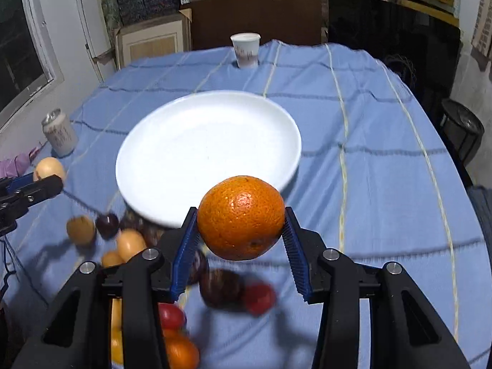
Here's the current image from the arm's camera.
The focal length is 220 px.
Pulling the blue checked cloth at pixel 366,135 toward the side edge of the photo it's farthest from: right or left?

Left.

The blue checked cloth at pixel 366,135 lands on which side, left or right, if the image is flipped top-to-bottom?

Right.

